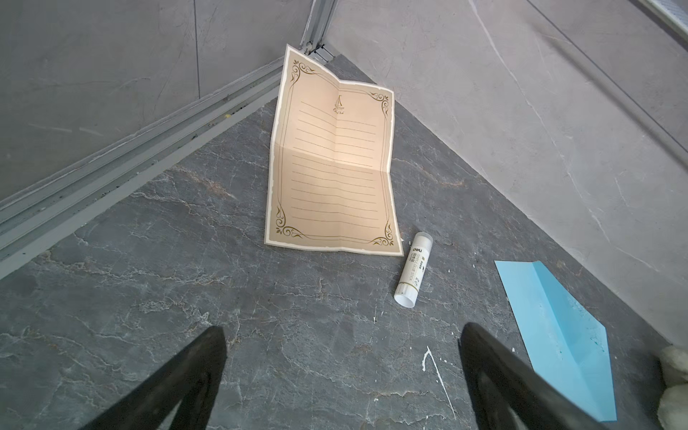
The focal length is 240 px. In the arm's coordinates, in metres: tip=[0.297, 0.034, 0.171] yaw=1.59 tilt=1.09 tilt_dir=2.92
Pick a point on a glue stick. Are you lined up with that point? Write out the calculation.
Glue stick: at (414, 270)
Spot straight below the gripper: (269, 358)
Gap right in the picture ≈ 0.159 m
Gap up in the picture ≈ 0.086 m
Picture right, in the arm's axes = (cos(yaw), sin(yaw)) = (cos(1.59), sin(1.59)) = (-0.019, 1.000)
Picture up, in the arm's axes = (-sin(yaw), cos(yaw)) = (-1.000, -0.019)
Move = gap right * picture right + gap up * picture up = 0.159 * (-0.019, 1.000) + 0.086 * (-1.000, -0.019) = (-0.089, 0.157) m
New position = tip + move = (0.297, 0.034) + (-0.089, 0.157) = (0.208, 0.191) m
Length of the move = sqrt((-0.089)^2 + 0.157^2) = 0.180 m
Lined up (within 0.02 m)? 0.180 >= 0.02, so no
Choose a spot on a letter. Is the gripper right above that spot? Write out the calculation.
Letter: at (332, 167)
Spot straight below the gripper: (269, 358)
Gap right in the picture ≈ 0.055 m
Gap up in the picture ≈ 0.223 m
Picture right, in the arm's axes = (cos(yaw), sin(yaw)) = (cos(1.59), sin(1.59)) = (-0.019, 1.000)
Picture up, in the arm's axes = (-sin(yaw), cos(yaw)) = (-1.000, -0.019)
Move = gap right * picture right + gap up * picture up = 0.055 * (-0.019, 1.000) + 0.223 * (-1.000, -0.019) = (-0.224, 0.051) m
New position = tip + move = (0.297, 0.034) + (-0.224, 0.051) = (0.073, 0.085) m
Length of the move = sqrt((-0.224)^2 + 0.051^2) = 0.230 m
Lined up (within 0.02 m)? 0.230 >= 0.02, so no
